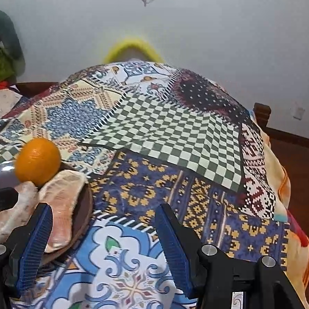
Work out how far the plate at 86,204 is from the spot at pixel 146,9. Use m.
Around 1.246 m
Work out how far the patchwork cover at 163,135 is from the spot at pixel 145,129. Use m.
Around 0.038 m
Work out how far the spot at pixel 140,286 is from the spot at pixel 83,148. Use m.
Around 0.230 m
